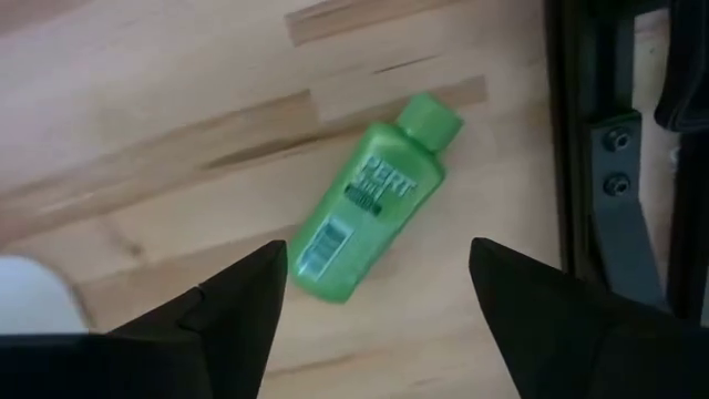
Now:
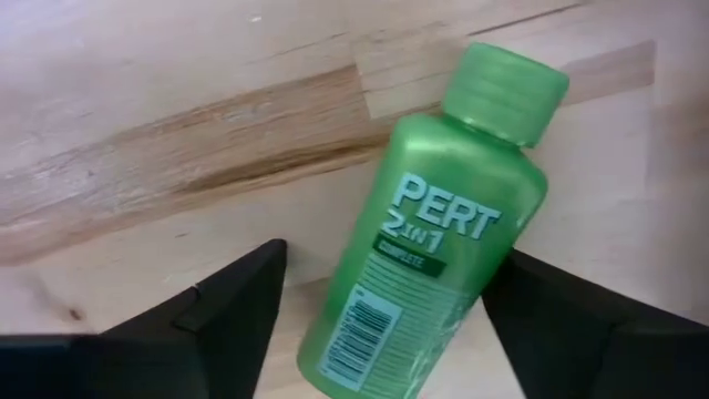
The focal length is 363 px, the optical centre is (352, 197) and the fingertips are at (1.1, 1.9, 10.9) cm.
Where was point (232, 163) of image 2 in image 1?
[234, 150]
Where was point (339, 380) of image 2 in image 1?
[307, 271]
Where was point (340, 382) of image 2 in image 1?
[308, 273]
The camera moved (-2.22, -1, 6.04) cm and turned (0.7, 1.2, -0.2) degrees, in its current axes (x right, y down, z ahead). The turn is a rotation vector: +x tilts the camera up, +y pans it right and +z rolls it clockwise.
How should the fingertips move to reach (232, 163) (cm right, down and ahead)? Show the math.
Match in image 1: (234, 150)
Lens distortion: small
With the camera's turn undone = (234, 150) rotated by (-0.7, -1.2, 0.2) degrees = (226, 154)
Disparity in y = 154 − 163 = -9 px, too small to triangulate
Depth ≈ 9.6 cm
Right of the camera = (x − centre x) × depth / focal length = (232 − 352) × 9.6 / 363 = -3.2 cm
Down from the camera = (y − centre y) × depth / focal length = (163 − 197) × 9.6 / 363 = -0.9 cm
Offset = (right, down, depth) − fingertips = (-3.2, -0.9, 9.6) − (1.1, 1.9, 10.9) = (-4.3, -2.8, -1.3) cm
Would closing now pinch that exact spot? no
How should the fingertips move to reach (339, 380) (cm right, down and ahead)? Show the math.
Match in image 1: (307, 271)
Lens distortion: small
With the camera's turn undone = (307, 271) rotated by (-0.7, -1.2, 0.2) degrees = (299, 276)
Disparity in y = 276 − 380 = -104 px
Pixels from centre = 276 − 197 = 79 px
Depth = (focal length × move down − pixels from centre × move ahead) / disparity = (363 × (-1) − 79 × 6.04) / (-104) = (-363 − 477.16) / (-104) = -840.16 / (-104) = 8.1 cm
Right of the camera = (x − centre x) × depth / focal length = (339 − 352) × 8.1 / 363 = -0.3 cm
Down from the camera = (y − centre y) × depth / focal length = (380 − 197) × 8.1 / 363 = 4.1 cm
Offset = (right, down, depth) − fingertips = (-0.3, 4.1, 8.1) − (1.1, 1.9, 10.9) = (-1.4, 2.2, -2.8) cm
Would closing now pinch that exact spot? maybe
